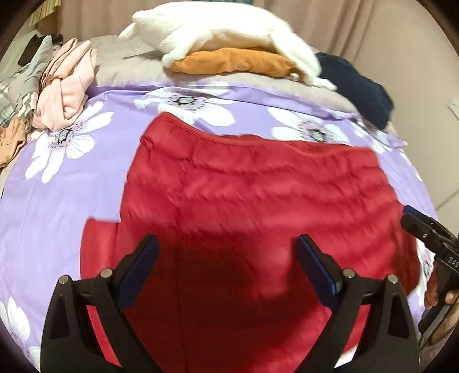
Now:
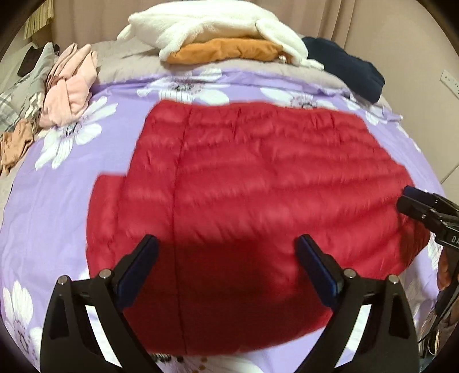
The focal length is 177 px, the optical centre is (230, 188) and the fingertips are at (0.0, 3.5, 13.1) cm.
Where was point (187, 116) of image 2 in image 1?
[187, 143]
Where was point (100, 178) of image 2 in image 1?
[90, 222]
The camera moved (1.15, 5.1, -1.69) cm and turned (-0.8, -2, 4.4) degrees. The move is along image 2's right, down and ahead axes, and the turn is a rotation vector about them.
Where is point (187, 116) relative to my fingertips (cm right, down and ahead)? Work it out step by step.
Match in image 1: (187, 143)
Lens distortion: too large to triangulate
Estimated depth ≈ 19.1 cm
Right of the camera ≈ -5.0 cm
Down from the camera ≈ -8.4 cm
Offset = (right, down, depth) - fingertips = (-5.0, -8.4, 19.1) - (0.0, 3.5, 13.1) = (-5.0, -11.9, 6.0) cm
Would the fingertips close on that exact spot? no
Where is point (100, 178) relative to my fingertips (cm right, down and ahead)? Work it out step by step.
Match in image 1: (90, 222)
Lens distortion: too large to triangulate
Estimated depth ≈ 14.8 cm
Right of the camera ≈ -13.5 cm
Down from the camera ≈ -1.0 cm
Offset = (right, down, depth) - fingertips = (-13.5, -1.0, 14.8) - (0.0, 3.5, 13.1) = (-13.5, -4.5, 1.7) cm
Would the fingertips close on that exact spot? no
